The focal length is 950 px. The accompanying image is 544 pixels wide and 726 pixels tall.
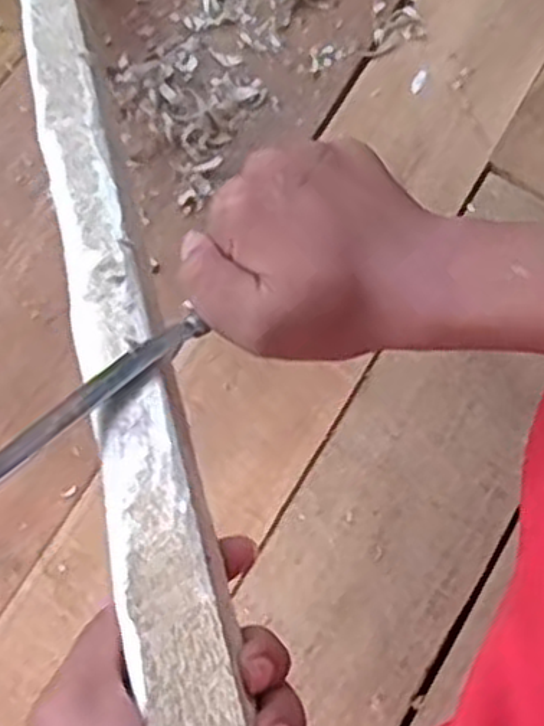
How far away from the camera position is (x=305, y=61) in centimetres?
66.0

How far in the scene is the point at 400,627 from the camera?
541 millimetres

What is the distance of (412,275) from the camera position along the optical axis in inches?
14.90

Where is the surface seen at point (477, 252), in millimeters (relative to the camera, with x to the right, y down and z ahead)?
(83, -44, 375)

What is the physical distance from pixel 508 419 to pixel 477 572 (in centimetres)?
9.5

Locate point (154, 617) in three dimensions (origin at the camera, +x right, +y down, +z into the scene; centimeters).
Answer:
(-3.7, 8.3, 31.5)

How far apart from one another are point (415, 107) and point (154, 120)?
17.5 cm

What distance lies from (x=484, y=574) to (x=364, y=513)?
0.258 ft

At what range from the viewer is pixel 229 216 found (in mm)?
384

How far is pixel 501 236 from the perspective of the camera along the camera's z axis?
1.230 feet

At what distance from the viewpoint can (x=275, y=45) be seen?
0.660 metres

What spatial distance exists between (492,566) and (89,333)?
11.32 inches

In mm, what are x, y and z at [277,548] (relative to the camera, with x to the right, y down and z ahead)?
(4, 108, 559)

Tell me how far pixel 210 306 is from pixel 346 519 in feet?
0.740

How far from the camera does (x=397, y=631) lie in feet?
1.773

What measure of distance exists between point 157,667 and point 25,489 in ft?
0.996

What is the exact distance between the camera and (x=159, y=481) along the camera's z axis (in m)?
0.345

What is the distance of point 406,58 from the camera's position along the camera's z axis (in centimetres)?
65.3
